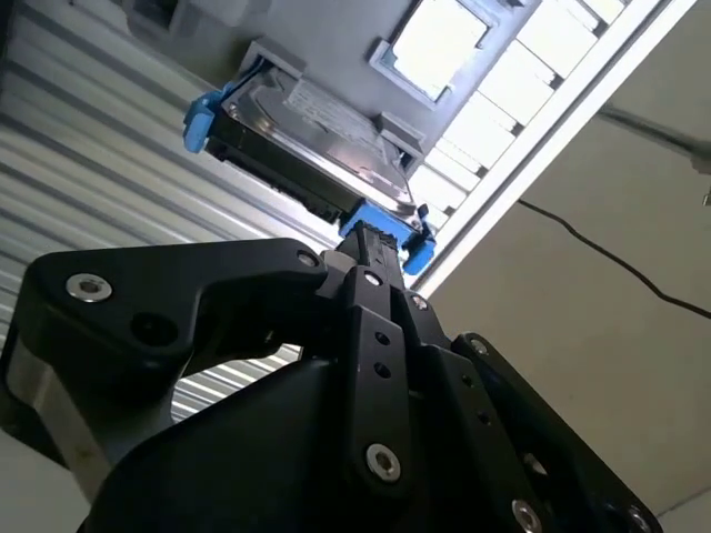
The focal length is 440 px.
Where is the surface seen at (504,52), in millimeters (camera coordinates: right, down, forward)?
(101, -141, 291)

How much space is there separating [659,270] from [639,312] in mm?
179

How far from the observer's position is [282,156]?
0.587 feet

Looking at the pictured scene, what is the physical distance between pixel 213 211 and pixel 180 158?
0.160 feet

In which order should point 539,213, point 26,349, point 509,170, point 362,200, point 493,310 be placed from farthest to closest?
1. point 493,310
2. point 539,213
3. point 509,170
4. point 362,200
5. point 26,349

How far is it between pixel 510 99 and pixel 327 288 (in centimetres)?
26.3

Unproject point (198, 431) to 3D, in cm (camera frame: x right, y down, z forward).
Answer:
(-2.3, 2.5, 6.4)

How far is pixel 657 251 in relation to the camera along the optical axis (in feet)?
4.305

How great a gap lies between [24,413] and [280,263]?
5.6 cm

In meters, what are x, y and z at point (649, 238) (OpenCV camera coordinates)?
(0.875, -0.076, 1.288)

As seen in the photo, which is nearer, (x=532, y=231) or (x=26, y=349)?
(x=26, y=349)

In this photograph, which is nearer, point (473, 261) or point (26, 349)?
point (26, 349)

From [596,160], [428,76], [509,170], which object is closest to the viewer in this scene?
[428,76]

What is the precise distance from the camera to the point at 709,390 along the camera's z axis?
167.1cm

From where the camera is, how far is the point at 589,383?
5.460 ft

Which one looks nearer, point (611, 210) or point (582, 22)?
point (582, 22)

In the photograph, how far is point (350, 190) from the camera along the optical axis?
0.612 feet

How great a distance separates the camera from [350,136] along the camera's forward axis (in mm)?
228

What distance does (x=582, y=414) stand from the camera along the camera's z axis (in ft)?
5.826

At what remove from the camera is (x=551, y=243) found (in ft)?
4.297

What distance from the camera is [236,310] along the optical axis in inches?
3.89

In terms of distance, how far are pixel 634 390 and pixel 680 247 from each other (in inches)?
26.56

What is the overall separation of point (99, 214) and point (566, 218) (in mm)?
1222
